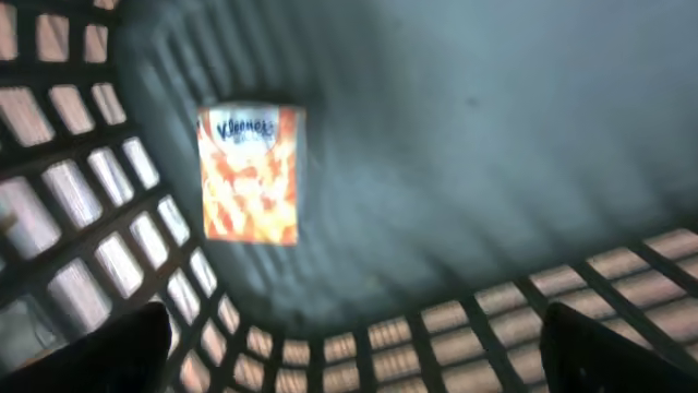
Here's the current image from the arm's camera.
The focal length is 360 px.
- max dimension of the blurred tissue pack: 7.5 centimetres.
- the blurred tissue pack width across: 5.1 centimetres.
